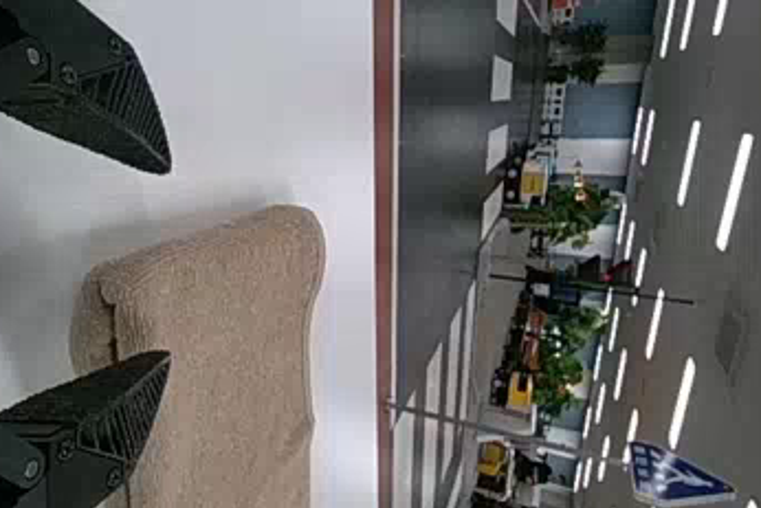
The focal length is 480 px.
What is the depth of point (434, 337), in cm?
458.3
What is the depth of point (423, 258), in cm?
393.2
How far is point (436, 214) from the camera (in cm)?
418.4
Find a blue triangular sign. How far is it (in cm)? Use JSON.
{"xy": [674, 484], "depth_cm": 260.3}
